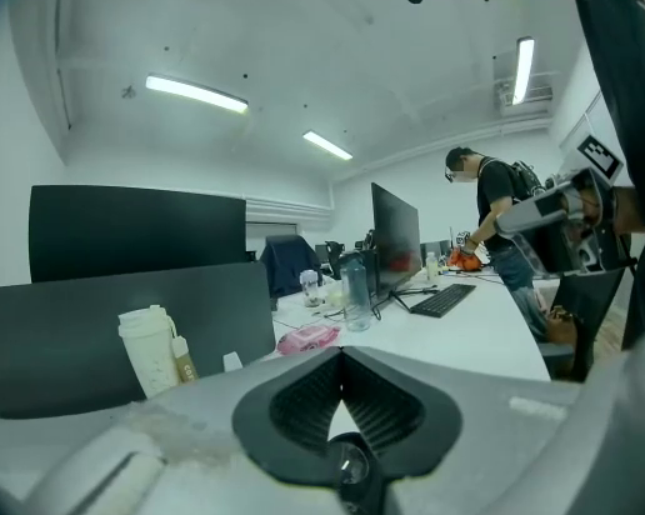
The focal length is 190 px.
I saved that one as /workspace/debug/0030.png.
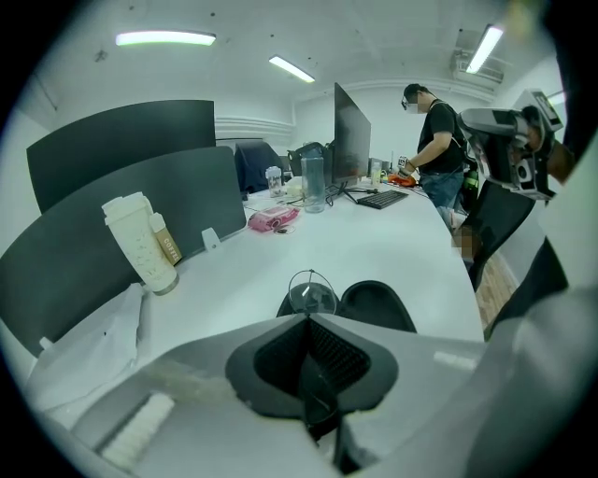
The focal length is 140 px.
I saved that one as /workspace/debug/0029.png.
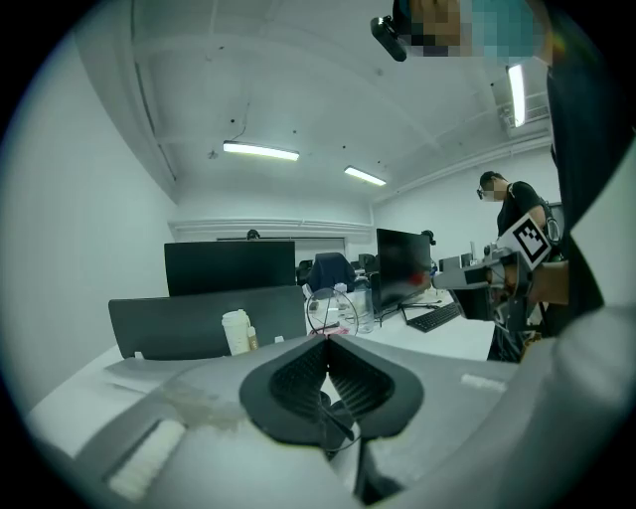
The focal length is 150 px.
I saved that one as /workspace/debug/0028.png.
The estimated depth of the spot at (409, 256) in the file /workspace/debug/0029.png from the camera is 0.3 meters.
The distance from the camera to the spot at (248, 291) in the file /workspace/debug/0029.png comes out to 0.2 meters.
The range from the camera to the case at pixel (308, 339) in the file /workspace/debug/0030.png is 0.5 meters.
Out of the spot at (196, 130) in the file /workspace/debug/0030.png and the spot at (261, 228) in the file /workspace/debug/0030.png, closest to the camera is the spot at (196, 130) in the file /workspace/debug/0030.png.
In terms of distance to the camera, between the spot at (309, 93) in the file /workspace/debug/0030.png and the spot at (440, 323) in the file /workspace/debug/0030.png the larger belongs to the spot at (309, 93) in the file /workspace/debug/0030.png.
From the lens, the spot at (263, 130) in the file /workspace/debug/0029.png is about 2.8 meters away.
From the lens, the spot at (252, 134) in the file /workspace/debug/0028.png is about 2.0 meters away.
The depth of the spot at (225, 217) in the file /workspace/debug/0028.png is 2.6 meters.
